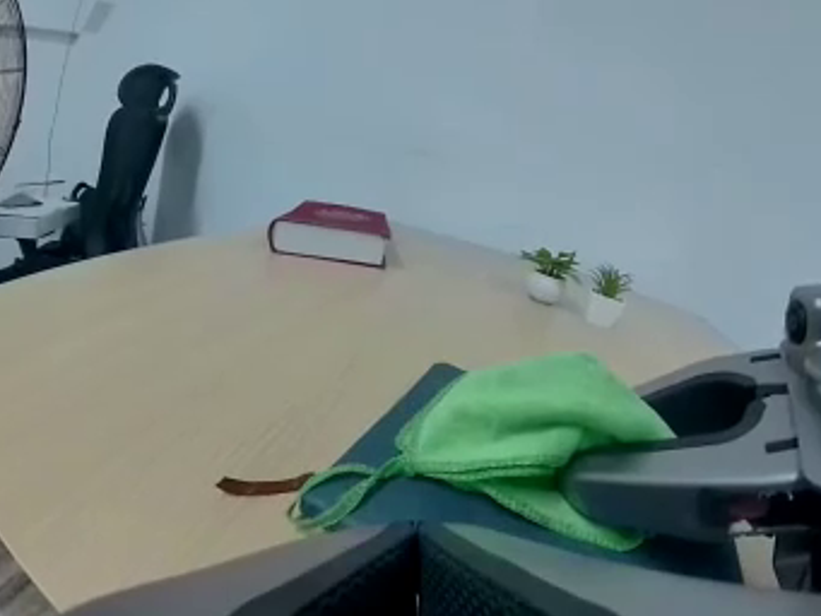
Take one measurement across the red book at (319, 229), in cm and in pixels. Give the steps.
Actual span ~ 17.1 cm
Edge pixels: (272, 223), (388, 240)
Apparent span = sqrt((388 - 272)**2 + (240 - 223)**2) = 117 px
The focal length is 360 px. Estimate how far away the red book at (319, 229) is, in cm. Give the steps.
Depth = focal length * actual span / apparent span = 360 * 17.1 / 117 = 52.6 cm
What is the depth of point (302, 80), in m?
1.021
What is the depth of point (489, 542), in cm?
9.6
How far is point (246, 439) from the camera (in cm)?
18.7
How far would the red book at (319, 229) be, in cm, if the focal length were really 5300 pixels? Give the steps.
Depth = focal length * actual span / apparent span = 5300 * 17.1 / 117 = 774.6 cm
